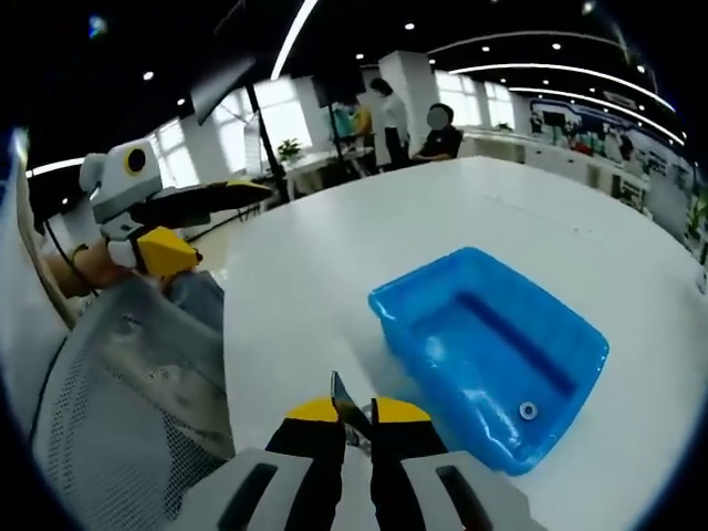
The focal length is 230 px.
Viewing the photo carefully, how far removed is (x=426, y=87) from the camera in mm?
2725

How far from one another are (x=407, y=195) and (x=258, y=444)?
559 mm

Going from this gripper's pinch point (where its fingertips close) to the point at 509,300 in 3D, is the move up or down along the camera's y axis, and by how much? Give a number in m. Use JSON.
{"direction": "up", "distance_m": 0.047}

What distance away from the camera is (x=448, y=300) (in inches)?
8.89

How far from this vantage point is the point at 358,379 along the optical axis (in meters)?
0.18

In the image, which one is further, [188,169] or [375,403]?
[188,169]

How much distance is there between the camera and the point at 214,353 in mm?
235

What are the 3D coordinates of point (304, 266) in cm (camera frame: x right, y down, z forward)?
(-8.0, -2.7, 35.1)

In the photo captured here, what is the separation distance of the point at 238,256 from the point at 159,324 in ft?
0.94

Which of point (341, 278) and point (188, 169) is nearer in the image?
point (341, 278)

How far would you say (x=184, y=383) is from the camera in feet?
0.60

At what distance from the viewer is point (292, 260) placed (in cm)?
37.5

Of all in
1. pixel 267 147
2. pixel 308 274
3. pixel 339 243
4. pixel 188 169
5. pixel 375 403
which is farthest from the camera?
pixel 188 169

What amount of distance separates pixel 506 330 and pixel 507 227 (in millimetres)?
238

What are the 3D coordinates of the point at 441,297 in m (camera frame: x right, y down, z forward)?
(0.084, 0.013, 0.221)

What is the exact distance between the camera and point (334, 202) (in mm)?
594

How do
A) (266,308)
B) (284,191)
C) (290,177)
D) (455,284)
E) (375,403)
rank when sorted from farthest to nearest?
(290,177), (284,191), (266,308), (455,284), (375,403)

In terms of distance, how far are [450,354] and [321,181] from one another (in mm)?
2788

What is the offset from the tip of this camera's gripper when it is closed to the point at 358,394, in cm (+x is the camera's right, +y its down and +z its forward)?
(-0.3, 2.6, 4.6)

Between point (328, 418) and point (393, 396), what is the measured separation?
0.339 ft

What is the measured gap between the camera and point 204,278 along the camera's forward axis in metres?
0.80

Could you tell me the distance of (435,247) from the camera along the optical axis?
32.3 cm

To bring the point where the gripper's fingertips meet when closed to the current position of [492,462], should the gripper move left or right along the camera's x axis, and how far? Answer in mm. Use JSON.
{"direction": "right", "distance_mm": 75}

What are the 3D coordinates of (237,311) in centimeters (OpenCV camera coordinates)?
(-16.6, 3.9, 29.3)

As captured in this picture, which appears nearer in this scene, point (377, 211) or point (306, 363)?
point (306, 363)

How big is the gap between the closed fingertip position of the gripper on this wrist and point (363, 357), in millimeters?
75

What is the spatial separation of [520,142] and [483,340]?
2980 millimetres
